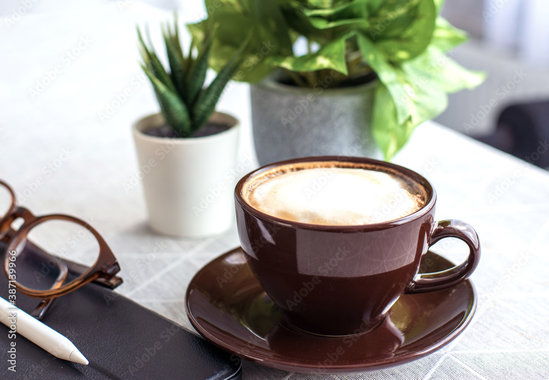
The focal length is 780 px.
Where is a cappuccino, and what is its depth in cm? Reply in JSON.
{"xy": [334, 193], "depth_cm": 38.8}
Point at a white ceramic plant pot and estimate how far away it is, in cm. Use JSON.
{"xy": [188, 178], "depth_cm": 50.6}
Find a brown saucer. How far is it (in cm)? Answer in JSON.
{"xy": [300, 351], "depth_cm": 38.2}
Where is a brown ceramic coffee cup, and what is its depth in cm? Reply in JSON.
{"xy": [345, 253], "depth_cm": 36.7}
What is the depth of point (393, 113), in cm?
52.3
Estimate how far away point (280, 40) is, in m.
0.527
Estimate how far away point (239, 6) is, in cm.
54.1
